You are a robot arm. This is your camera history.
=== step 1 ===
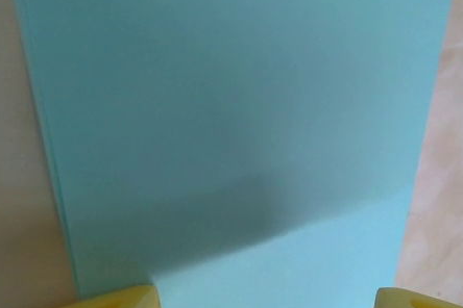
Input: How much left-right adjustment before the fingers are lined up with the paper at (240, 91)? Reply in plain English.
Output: The horizontal offset in the image from the tool tip to the paper at (240, 91) is 0.6 centimetres left.
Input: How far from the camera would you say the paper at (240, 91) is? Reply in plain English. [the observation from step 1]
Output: The camera is separated from the paper at (240, 91) by 8.8 centimetres.
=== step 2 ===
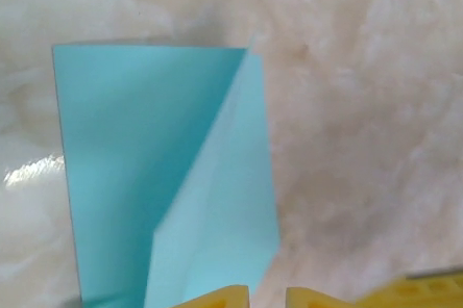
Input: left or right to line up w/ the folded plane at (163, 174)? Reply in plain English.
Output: To grasp the folded plane at (163, 174), the jaws have to slide left.
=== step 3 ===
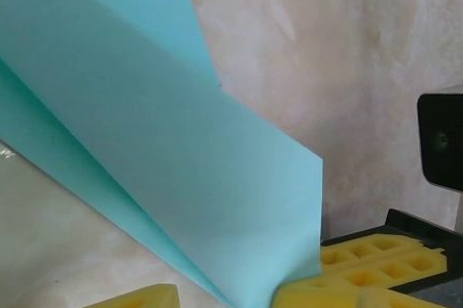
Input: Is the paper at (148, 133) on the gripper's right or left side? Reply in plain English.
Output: With respect to the fingers, the paper at (148, 133) is located on the left.
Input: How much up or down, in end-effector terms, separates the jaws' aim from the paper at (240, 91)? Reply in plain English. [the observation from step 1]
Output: The up/down offset of the paper at (240, 91) from the tool axis, in the end effector's frame, is 4.6 centimetres up.
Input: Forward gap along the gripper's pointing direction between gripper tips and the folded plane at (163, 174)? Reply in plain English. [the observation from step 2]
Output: Only counting the approach direction, the folded plane at (163, 174) is forward of the fingertip plane by 8.1 centimetres.
